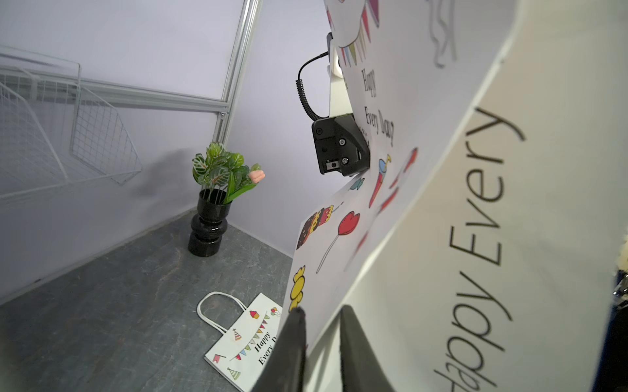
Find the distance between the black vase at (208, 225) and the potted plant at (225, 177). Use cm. 14.3 centimeters.
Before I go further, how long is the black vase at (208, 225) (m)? 0.197 meters.
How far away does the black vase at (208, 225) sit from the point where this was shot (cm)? 64.8 centimeters.
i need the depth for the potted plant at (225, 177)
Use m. 0.636 meters.
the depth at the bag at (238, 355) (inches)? 18.9 inches.
